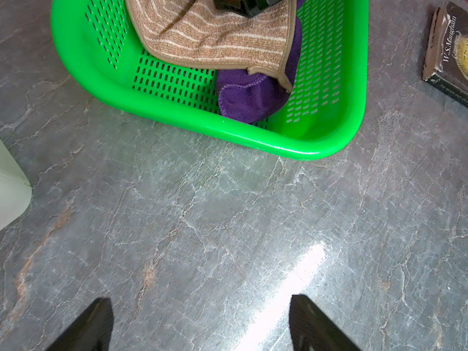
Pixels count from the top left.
Question: left/right + up/down from the tool axis to the orange-brown striped dishcloth located at 195,35
Answer: left by 0.7 cm; up by 10.0 cm

Question: Self-check: in my camera frame, up or down to aim at the cloth located at 253,96?
Answer: up

Question: Checking alignment with the cloth located at 253,96: does the arm go left or right?
Answer: right

Question: In gripper-forward terms, how far away is the orange-brown striped dishcloth located at 195,35 from the tips?
Answer: approximately 26.2 cm

